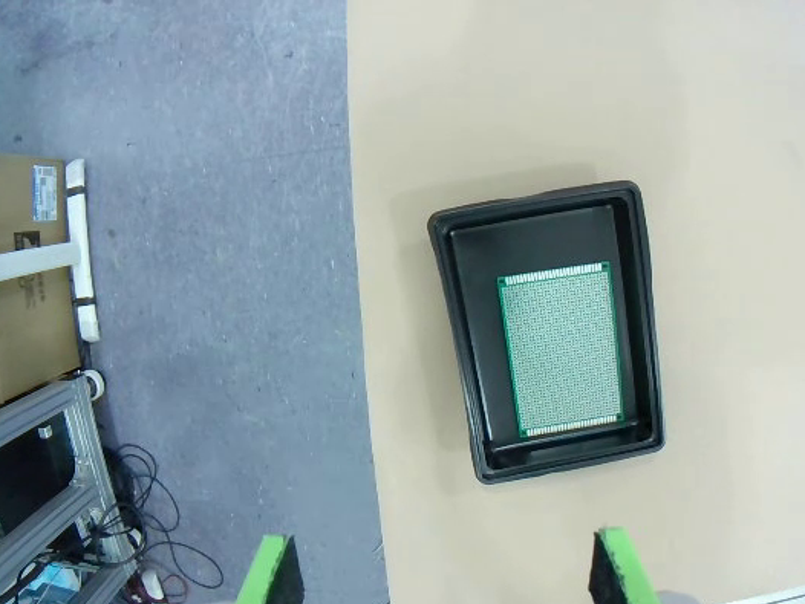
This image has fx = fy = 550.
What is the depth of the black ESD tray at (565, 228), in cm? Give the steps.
Real size ~ 13.4 cm
Opposite edges: (456, 349), (653, 311)
Apparent size = sqrt((653 - 456)**2 + (349 - 311)**2) = 201 px
Distance from the camera = focal length * real size / apparent size = 550 * 13.4 / 201 = 36.7 cm
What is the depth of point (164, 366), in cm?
133.5
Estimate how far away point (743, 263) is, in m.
0.37
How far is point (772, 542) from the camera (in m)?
0.43
